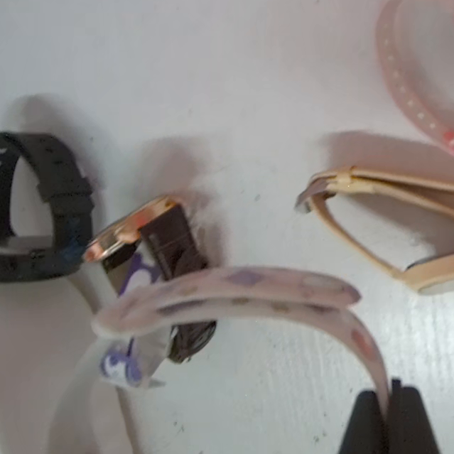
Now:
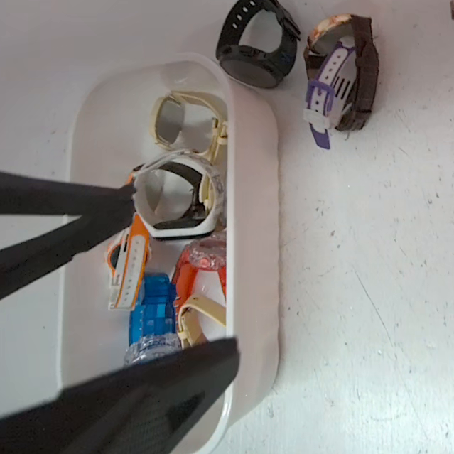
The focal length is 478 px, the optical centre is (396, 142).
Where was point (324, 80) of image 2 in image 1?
[118, 343]
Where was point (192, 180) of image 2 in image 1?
hidden
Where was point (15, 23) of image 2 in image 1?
out of view
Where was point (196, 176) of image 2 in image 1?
hidden
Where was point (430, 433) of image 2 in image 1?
out of view
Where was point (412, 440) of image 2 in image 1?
out of view
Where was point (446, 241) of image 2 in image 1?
out of view
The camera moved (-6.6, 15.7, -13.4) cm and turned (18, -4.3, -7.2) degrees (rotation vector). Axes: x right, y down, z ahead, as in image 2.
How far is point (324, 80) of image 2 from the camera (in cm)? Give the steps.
Match in image 1: (118, 343)
Lens distortion: small, but non-square pixels can throw off triangulation
Estimated depth ≈ 30.6 cm
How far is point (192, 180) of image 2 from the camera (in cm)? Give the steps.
Match in image 1: hidden, so can't triangulate
Estimated depth ≈ 37.1 cm
